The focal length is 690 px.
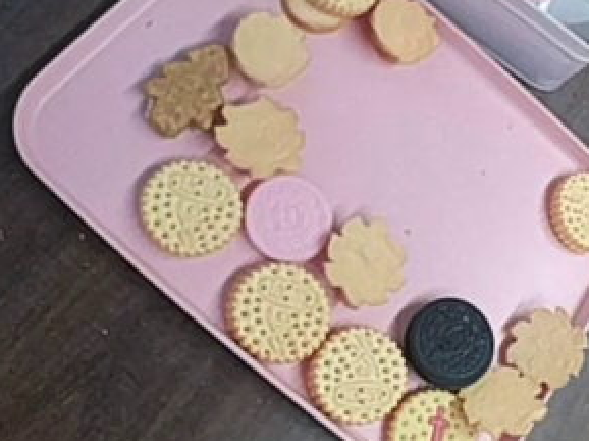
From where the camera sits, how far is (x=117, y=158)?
327mm

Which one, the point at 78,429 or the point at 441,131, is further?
the point at 441,131

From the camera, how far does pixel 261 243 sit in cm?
32.9

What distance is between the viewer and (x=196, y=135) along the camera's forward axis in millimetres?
337

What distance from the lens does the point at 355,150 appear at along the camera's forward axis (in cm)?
35.7

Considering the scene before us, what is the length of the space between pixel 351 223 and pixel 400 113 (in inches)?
2.97

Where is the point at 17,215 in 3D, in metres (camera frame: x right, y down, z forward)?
(-0.133, -0.001, 0.313)

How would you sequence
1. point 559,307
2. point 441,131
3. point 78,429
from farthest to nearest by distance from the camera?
point 441,131 → point 559,307 → point 78,429

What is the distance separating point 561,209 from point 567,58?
0.087 metres

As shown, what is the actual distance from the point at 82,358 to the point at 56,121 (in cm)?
11.5

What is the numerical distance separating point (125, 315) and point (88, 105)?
0.105m

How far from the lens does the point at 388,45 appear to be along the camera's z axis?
36.0cm

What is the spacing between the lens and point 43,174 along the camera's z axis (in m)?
0.310

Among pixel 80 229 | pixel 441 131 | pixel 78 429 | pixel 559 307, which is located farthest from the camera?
pixel 441 131

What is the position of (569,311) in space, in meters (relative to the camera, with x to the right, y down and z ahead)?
(0.155, 0.053, 0.367)

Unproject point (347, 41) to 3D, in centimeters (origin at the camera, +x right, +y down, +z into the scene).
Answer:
(2.9, -9.9, 37.1)

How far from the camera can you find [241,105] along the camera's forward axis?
13.62 inches

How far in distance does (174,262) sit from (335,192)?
0.089 meters

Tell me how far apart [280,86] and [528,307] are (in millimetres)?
181

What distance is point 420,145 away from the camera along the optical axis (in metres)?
0.367

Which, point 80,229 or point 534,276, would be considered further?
point 534,276

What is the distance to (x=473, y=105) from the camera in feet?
1.251
